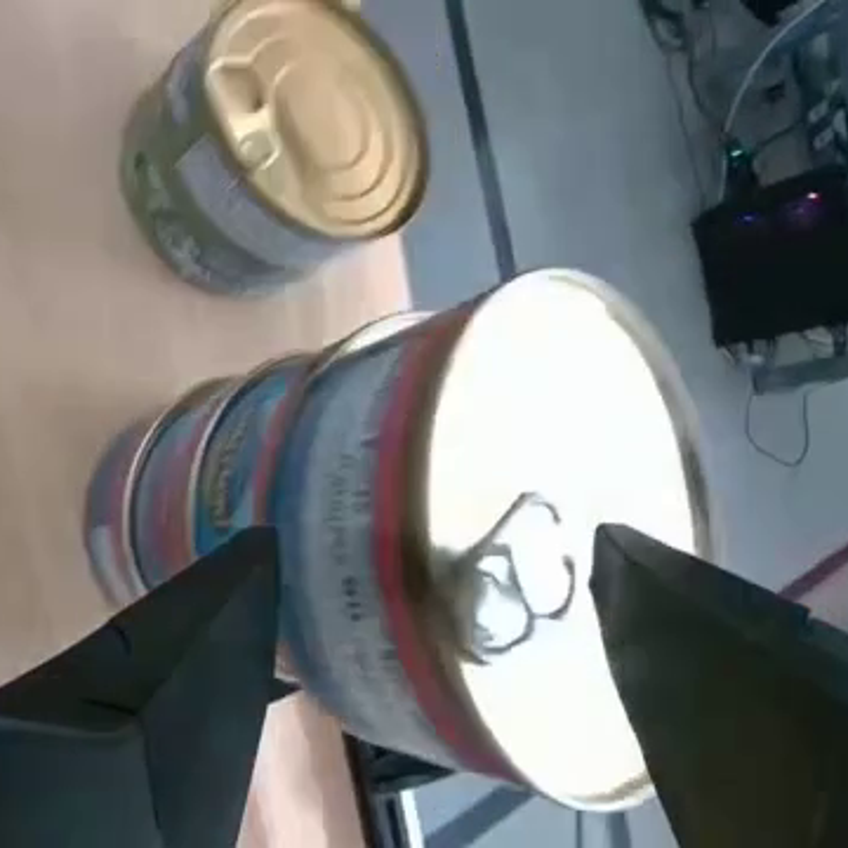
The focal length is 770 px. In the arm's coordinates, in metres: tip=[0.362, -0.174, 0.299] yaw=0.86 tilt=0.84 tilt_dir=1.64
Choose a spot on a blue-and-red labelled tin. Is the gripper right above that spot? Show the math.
Blue-and-red labelled tin: pixel (163, 481)
Spot straight below the gripper: (449, 553)
Gap right in the picture ~ -0.001 m
Gap up in the picture ~ 0.019 m
Picture right, in the arm's axes = (cos(yaw), sin(yaw)) = (cos(0.86), sin(0.86)) = (0.652, 0.758)
Picture up, in the arm's axes = (-sin(yaw), cos(yaw)) = (-0.758, 0.652)
Move = gap right * picture right + gap up * picture up = -0.001 * (0.652, 0.758) + 0.019 * (-0.758, 0.652) = (-0.015, 0.012) m
Target = tip + move = (0.362, -0.174) + (-0.015, 0.012) = (0.347, -0.162) m
Distance to move = sqrt((-0.015)**2 + 0.012**2) = 0.019 m
Lined up (within 0.02 m)? 0.019 < 0.02, so yes
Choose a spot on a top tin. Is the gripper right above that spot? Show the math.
Top tin: pixel (309, 102)
Spot straight below the gripper: (449, 553)
Gap right in the picture ~ 0.038 m, after correcting for the viewing angle (in raw pixels, the point is left of the landing spot)
Gap up in the picture ~ 0.140 m
Picture right, in the arm's axes = (cos(yaw), sin(yaw)) = (cos(0.86), sin(0.86)) = (0.652, 0.758)
Picture up, in the arm's axes = (-sin(yaw), cos(yaw)) = (-0.758, 0.652)
Move = gap right * picture right + gap up * picture up = 0.038 * (0.652, 0.758) + 0.140 * (-0.758, 0.652) = (-0.081, 0.120) m
Target = tip + move = (0.362, -0.174) + (-0.081, 0.120) = (0.281, -0.054) m
Distance to move = sqrt((-0.081)**2 + 0.120**2) = 0.145 m
Lined up (within 0.02 m)? 0.145 >= 0.02, so no
